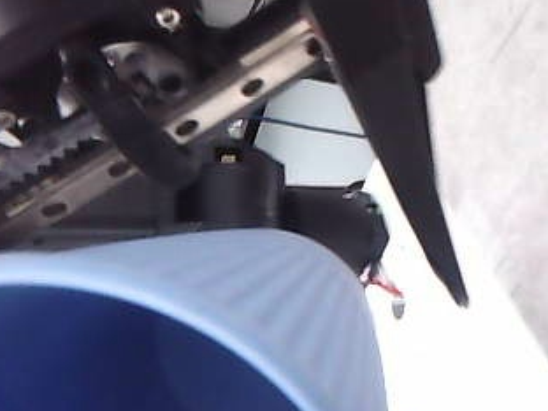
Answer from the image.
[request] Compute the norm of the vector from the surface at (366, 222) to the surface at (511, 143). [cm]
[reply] approx. 14.0cm
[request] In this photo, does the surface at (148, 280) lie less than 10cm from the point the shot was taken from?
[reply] yes
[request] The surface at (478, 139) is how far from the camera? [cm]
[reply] approx. 42.5cm
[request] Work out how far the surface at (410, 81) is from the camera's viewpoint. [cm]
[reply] approx. 19.0cm
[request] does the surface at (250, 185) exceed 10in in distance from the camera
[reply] yes
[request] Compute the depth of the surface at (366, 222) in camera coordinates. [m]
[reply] approx. 0.515m
